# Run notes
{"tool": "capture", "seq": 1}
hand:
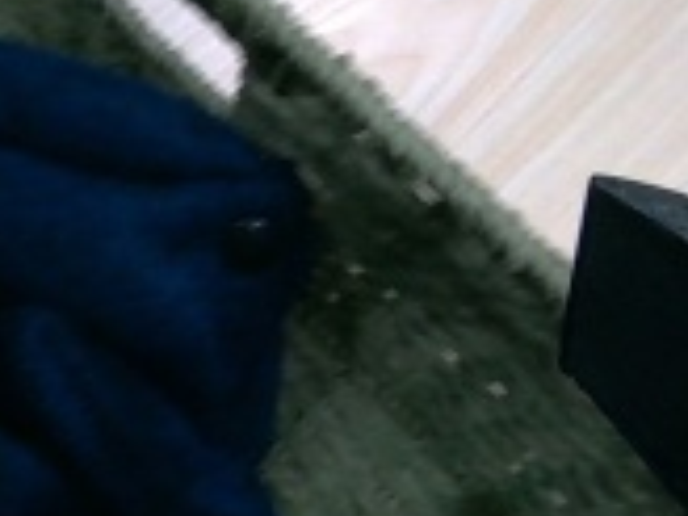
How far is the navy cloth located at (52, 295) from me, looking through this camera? 17.3 cm
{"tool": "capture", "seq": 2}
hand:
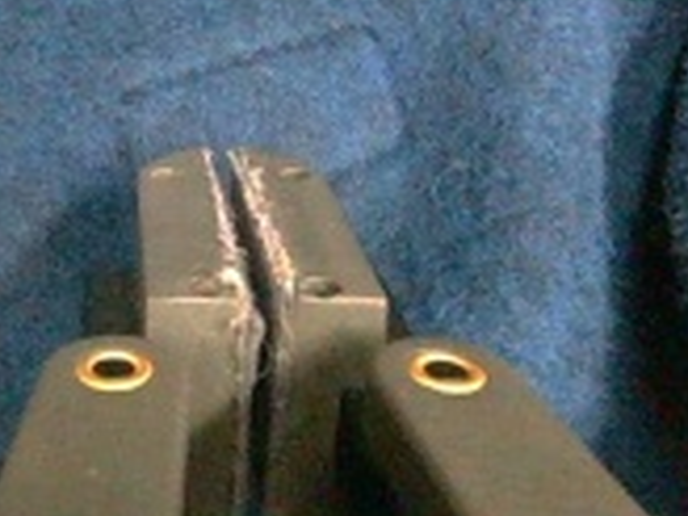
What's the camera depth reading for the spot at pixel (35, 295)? 8.8 cm
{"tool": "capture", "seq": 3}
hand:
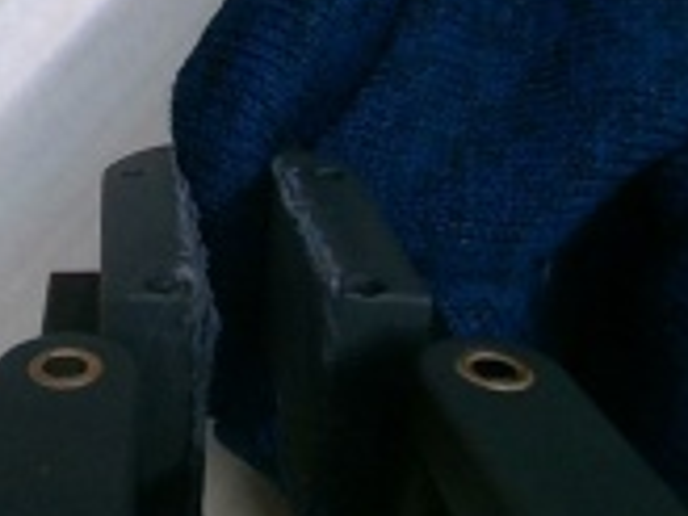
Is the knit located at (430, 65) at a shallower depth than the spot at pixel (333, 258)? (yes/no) no
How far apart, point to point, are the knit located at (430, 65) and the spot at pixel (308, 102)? 1.8 cm
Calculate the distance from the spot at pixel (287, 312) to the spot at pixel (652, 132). 5.1 cm
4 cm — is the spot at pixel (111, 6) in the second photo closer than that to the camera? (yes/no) no
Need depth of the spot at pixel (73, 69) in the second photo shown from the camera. 9.1 cm
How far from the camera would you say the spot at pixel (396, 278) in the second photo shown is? 10.1 cm
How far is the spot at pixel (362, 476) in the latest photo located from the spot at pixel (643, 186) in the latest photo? 5.6 cm
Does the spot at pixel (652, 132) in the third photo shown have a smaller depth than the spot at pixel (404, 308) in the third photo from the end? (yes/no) yes
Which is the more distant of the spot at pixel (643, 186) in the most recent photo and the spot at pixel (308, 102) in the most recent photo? the spot at pixel (643, 186) in the most recent photo
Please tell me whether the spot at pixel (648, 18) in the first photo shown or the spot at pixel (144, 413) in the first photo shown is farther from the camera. the spot at pixel (648, 18) in the first photo shown
